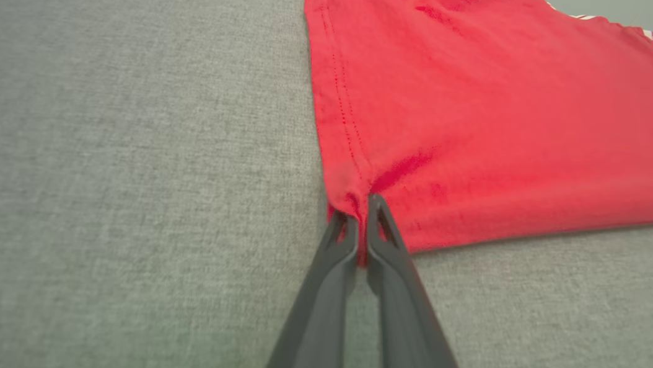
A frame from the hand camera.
The depth of the point at column 570, row 264 exceeds that of the point at column 177, row 292 by 2.3 cm.
The depth of the point at column 490, row 134 exceeds that of the point at column 598, row 336 by 4.9 cm.
The depth of the point at column 82, row 49 exceeds that of the point at column 95, row 111 by 2.0 cm.
The camera is separated from the point at column 575, row 357 by 9.7 cm.
Measured in 3D, the distance from the point at column 177, row 292 to the point at column 575, row 357 is 13.8 cm.
distance from the point at column 570, row 264 to the point at column 82, row 49 is roughly 23.9 cm
